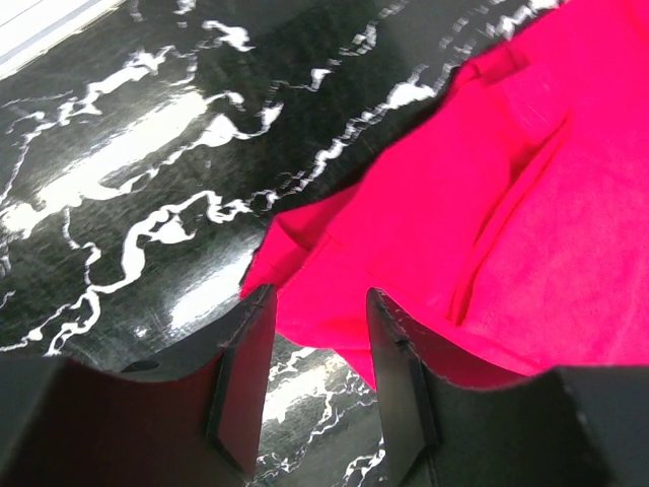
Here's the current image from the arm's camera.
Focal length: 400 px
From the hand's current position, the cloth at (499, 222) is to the right.
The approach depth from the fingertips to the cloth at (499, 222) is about 9.5 centimetres.
